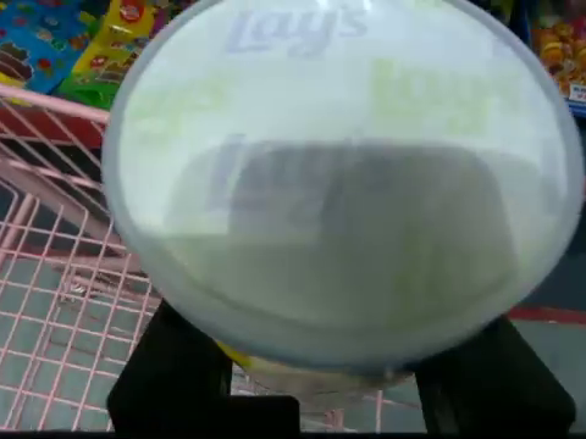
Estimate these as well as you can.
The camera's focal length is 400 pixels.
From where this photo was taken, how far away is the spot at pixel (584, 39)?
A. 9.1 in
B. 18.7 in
B.
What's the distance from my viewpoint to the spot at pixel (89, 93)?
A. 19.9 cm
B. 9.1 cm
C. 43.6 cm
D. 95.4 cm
C.
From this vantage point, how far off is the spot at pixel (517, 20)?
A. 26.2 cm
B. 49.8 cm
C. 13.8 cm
B.
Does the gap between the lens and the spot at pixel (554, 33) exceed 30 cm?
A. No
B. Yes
B.
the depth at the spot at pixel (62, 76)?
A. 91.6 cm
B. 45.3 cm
B.
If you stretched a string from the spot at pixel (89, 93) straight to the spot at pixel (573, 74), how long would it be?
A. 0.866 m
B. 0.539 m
B.
